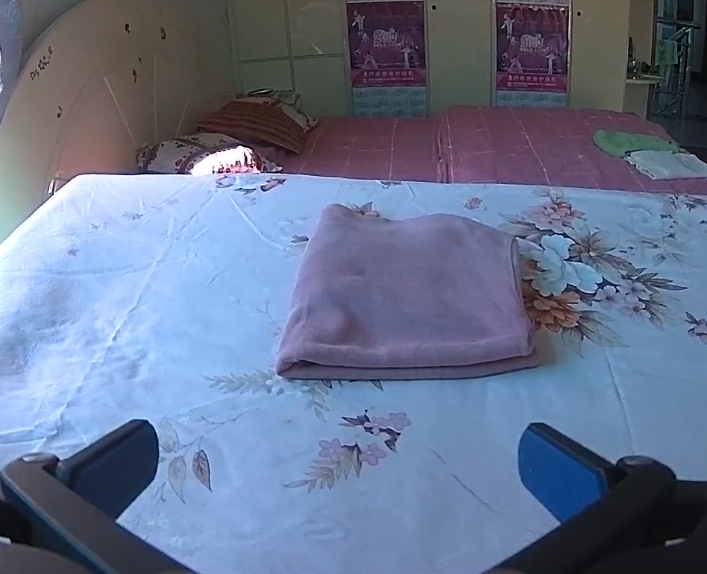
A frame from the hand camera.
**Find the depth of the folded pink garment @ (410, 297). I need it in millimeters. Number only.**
573

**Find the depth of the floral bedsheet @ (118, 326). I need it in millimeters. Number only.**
596

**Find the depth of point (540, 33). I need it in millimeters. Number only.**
2565

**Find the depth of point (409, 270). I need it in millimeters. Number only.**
609

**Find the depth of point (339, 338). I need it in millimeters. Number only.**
532

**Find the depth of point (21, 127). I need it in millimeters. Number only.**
1085

